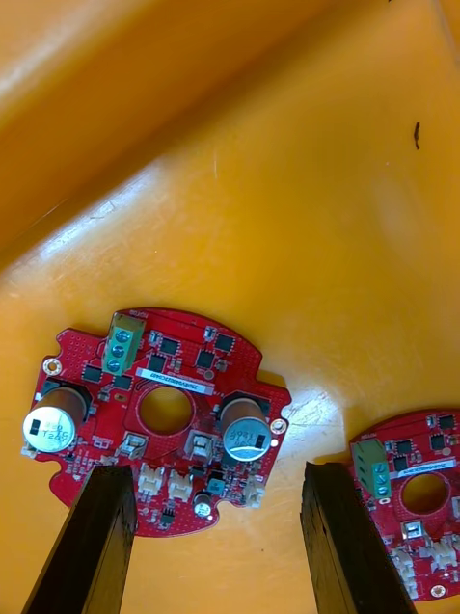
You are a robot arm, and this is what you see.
Input: What's the camera depth reading for the circuit board near (105,385)? [m]
Output: 0.133 meters.
Input: I'd like the distance from the camera to pixel (69,171). [m]
Output: 0.115 meters.
Input: What's the distance from my viewpoint to pixel (90,328)? [m]
Output: 0.132 meters.
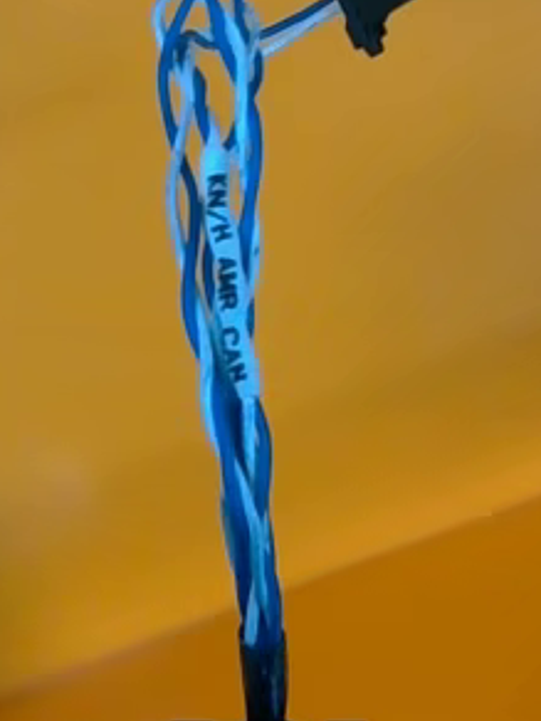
Input: What's the camera depth reading for pixel (107,112)? [m]
Output: 0.188 meters.
Input: I'd like the distance from the camera to pixel (413,487). [m]
Output: 0.240 meters.
Input: What's the distance from my viewpoint to pixel (389,571)? [m]
Output: 0.245 meters.
